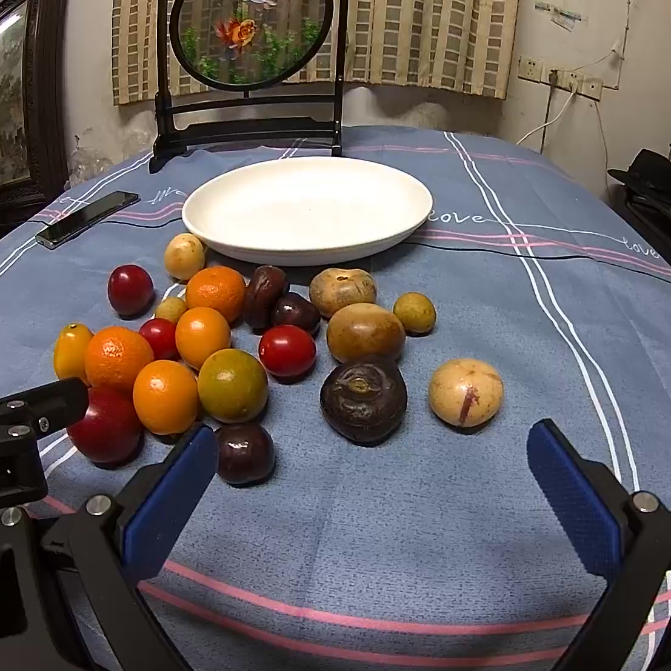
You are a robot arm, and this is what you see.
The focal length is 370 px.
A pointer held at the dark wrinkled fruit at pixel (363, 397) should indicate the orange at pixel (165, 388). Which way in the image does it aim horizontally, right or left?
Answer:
left
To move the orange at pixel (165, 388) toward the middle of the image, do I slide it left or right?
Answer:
right
